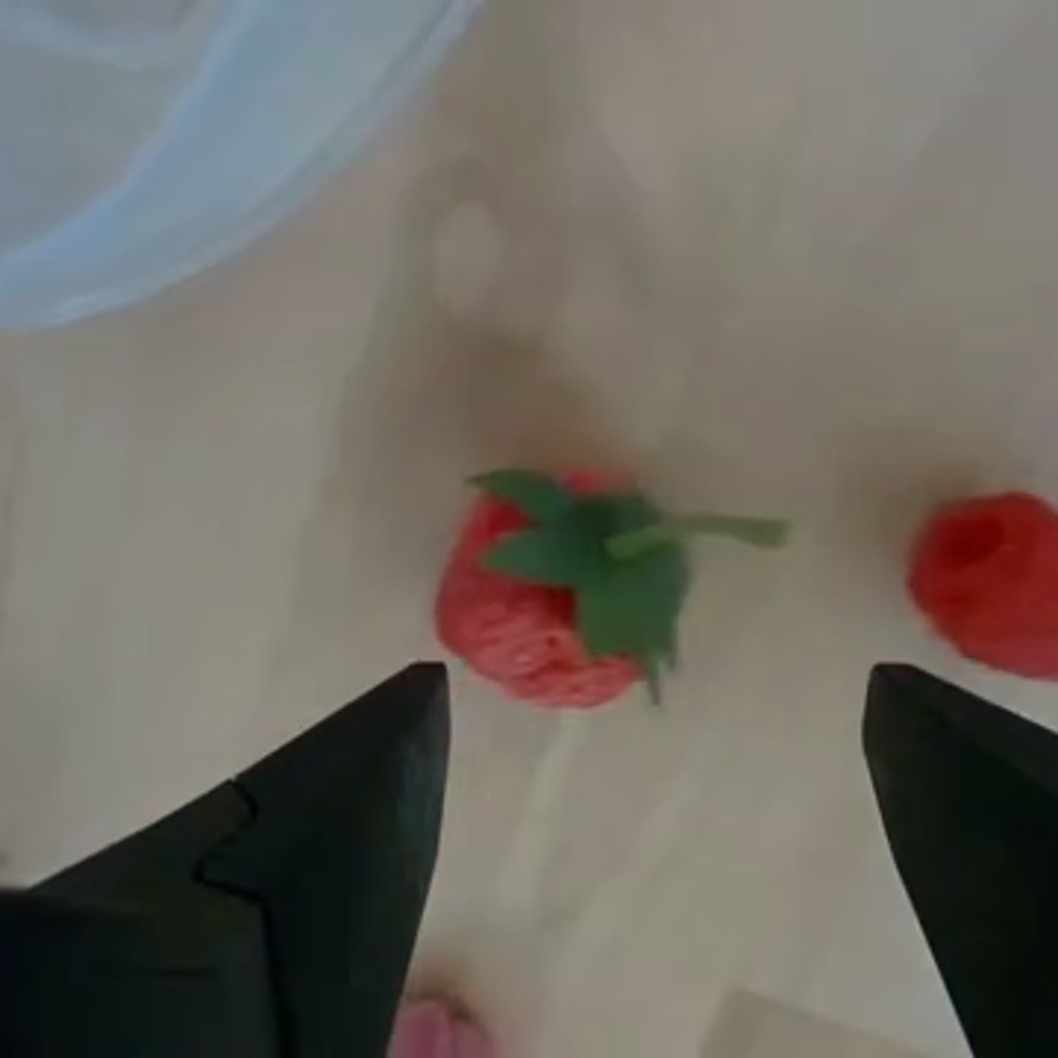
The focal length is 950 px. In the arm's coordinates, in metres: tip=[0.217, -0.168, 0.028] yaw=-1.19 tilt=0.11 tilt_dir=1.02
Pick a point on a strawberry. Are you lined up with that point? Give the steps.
Strawberry: at (553, 592)
Going straight down, the gripper lands at: (632, 655)
Gap right in the picture ≈ -0.011 m
Gap up in the picture ≈ 0.009 m
Picture right, in the arm's axes = (cos(yaw), sin(yaw)) = (cos(-1.19), sin(-1.19)) = (0.372, -0.928)
Picture up, in the arm's axes = (-sin(yaw), cos(yaw)) = (0.928, 0.372)
Move = gap right × picture right + gap up × picture up = -0.011 × (0.372, -0.928) + 0.009 × (0.928, 0.372) = (0.004, 0.014) m
Goal = tip + move = (0.217, -0.168) + (0.004, 0.014) = (0.221, -0.154) m
Distance to move = √(0.004² + 0.014²) = 0.015 m
Lined up (within 0.02 m)? 0.015 < 0.02, so yes
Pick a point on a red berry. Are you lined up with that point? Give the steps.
Red berry: at (1006, 583)
Going straight down, the gripper lands at: (632, 655)
Gap right in the picture ≈ 0.048 m
Gap up in the picture ≈ 0.009 m
Picture right, in the arm's axes = (cos(yaw), sin(yaw)) = (cos(-1.19), sin(-1.19)) = (0.372, -0.928)
Picture up, in the arm's axes = (-sin(yaw), cos(yaw)) = (0.928, 0.372)
Move = gap right × picture right + gap up × picture up = 0.048 × (0.372, -0.928) + 0.009 × (0.928, 0.372) = (0.026, -0.041) m
Goal = tip + move = (0.217, -0.168) + (0.026, -0.041) = (0.243, -0.209) m
Distance to move = √(0.026² + (-0.041)²) = 0.049 m
Lined up (within 0.02 m)? 0.049 ≥ 0.02, so no
